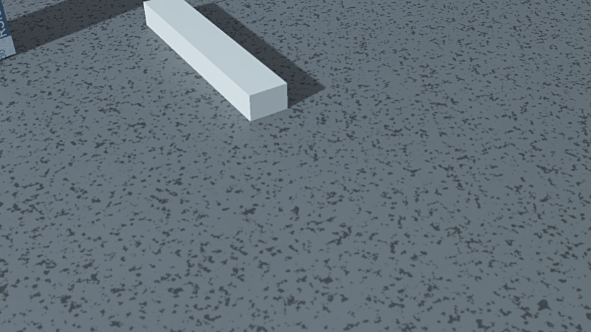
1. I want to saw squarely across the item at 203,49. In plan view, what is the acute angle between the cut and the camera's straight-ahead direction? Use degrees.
58 degrees
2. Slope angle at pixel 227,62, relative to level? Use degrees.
0 degrees
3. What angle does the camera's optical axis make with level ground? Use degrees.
37 degrees
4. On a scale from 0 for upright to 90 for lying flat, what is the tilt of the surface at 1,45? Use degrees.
0 degrees
